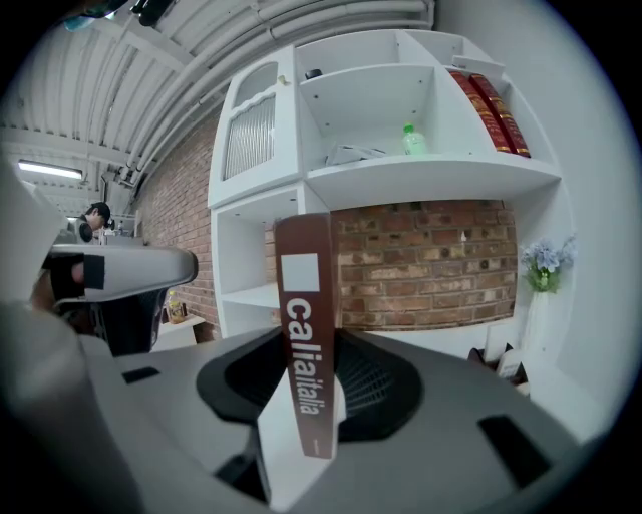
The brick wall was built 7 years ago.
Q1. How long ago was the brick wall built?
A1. The brick wall was built 7 years ago.

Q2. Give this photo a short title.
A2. Gripper holding a brown book near shelves

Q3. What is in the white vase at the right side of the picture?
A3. There are pale blue flowers with green leaves in it.

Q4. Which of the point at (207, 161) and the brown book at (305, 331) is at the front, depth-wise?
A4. the brown book at (305, 331)

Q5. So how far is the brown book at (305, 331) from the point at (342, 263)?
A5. roughly 19.3 inches

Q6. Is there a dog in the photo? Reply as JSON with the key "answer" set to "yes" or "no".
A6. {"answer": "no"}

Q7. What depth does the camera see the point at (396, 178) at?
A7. roughly 11.0 inches

